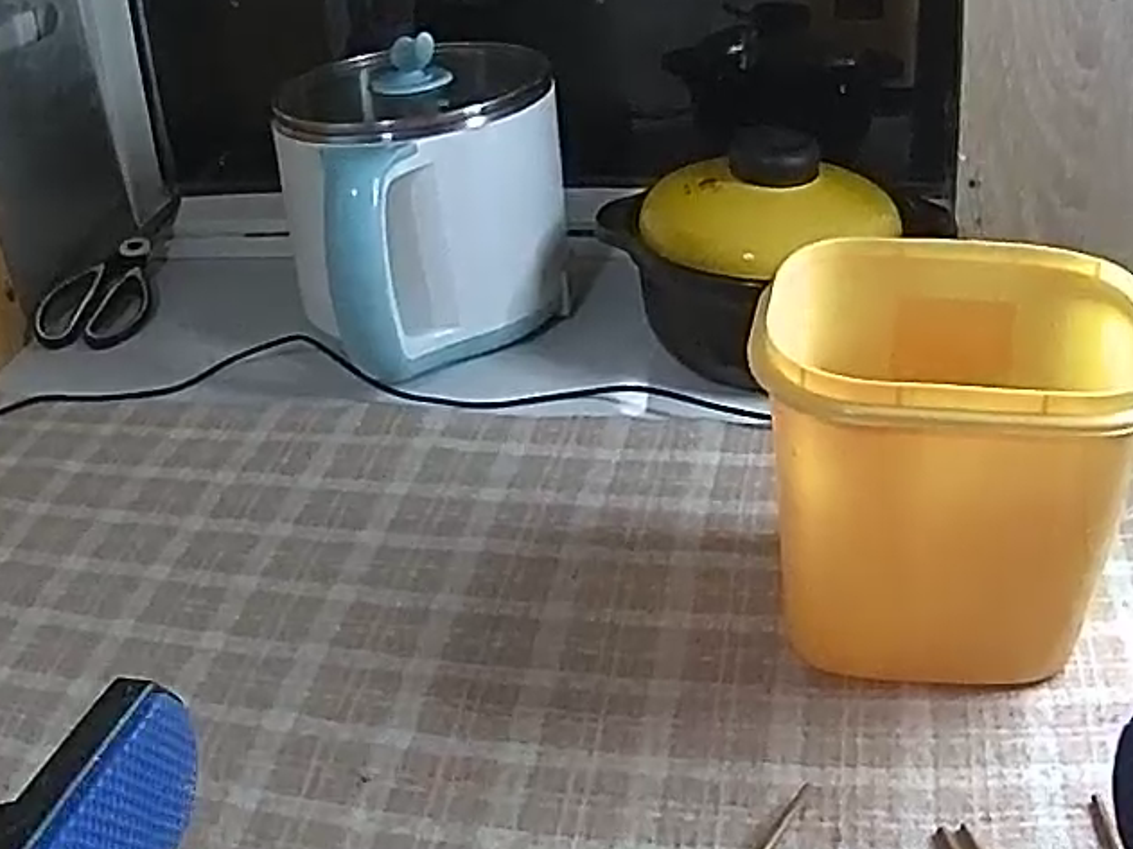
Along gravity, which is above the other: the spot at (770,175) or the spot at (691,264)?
the spot at (770,175)
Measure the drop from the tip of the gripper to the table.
roughly 0.22 meters
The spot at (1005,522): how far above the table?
roughly 0.09 meters
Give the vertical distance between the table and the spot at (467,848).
roughly 0.00 meters
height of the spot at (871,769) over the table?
roughly 0.00 meters
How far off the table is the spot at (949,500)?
roughly 0.10 meters
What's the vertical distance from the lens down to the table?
roughly 0.32 meters
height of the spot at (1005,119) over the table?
roughly 0.12 meters
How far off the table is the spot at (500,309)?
roughly 0.03 meters
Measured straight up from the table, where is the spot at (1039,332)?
roughly 0.11 meters
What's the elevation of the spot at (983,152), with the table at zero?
roughly 0.10 meters
